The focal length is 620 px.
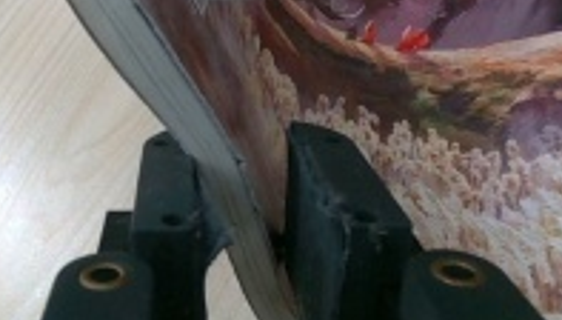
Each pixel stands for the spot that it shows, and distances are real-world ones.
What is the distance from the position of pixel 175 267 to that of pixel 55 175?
0.530ft

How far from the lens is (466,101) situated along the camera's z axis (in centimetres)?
16.5

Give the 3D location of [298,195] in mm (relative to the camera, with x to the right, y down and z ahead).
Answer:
(2, 5, 95)

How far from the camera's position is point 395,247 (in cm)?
7.8

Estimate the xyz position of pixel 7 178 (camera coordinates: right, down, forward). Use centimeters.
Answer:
(-10.7, 0.8, 23.0)

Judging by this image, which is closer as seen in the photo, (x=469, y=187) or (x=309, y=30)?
(x=469, y=187)

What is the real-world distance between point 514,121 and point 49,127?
0.168 m

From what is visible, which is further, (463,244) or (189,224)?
(463,244)

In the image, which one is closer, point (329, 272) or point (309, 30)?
point (329, 272)

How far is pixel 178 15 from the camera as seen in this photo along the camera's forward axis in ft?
0.287

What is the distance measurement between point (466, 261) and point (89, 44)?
0.713 feet

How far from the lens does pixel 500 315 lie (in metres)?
0.067

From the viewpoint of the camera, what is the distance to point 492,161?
0.511 ft

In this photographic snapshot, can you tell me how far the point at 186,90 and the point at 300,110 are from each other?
0.082 meters

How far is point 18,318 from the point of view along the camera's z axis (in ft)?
0.626

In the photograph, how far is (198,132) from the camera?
0.087 m

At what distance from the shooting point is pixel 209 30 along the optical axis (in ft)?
0.320
